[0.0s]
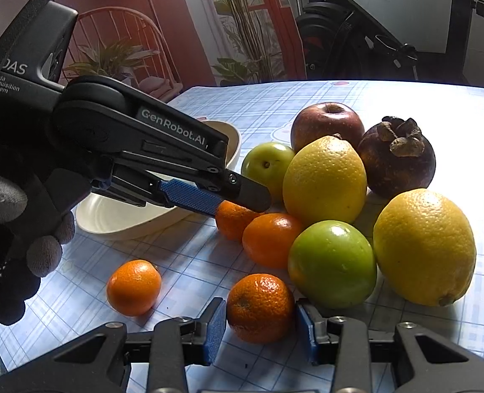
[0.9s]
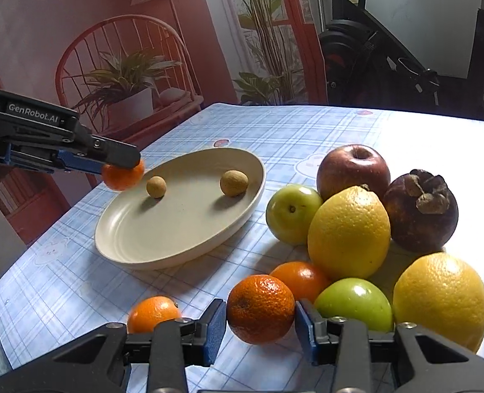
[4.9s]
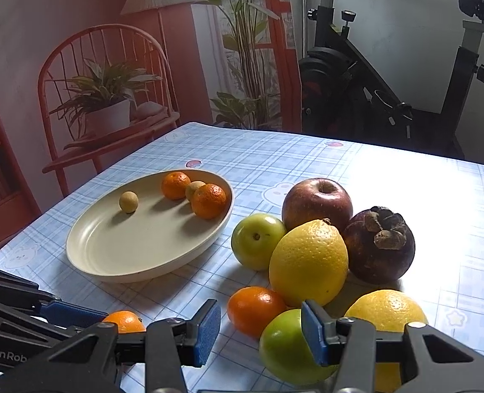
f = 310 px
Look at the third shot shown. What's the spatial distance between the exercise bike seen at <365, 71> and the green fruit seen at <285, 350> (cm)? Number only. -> 107.6
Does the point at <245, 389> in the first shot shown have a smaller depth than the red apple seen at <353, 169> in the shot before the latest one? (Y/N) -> Y
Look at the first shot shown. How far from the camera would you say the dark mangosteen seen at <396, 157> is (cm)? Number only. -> 18.4
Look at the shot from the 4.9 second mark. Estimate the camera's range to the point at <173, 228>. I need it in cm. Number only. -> 33.5
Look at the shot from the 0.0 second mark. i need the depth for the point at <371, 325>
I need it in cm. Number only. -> 14.7
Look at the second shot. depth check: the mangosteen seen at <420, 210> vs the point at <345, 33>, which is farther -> point at <345, 33>
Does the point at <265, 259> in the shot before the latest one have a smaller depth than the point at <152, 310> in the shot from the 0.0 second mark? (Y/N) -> N
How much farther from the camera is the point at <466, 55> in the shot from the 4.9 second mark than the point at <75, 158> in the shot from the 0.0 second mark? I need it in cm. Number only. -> 50.8
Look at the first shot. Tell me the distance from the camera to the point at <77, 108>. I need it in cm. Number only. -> 11.4
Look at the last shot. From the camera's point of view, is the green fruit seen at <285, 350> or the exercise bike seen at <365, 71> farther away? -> exercise bike
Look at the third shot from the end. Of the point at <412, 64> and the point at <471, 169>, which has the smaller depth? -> point at <471, 169>
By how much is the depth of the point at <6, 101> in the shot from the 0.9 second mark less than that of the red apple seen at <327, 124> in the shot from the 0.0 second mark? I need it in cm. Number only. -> 8.3
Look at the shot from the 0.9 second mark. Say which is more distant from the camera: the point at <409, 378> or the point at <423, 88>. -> point at <423, 88>
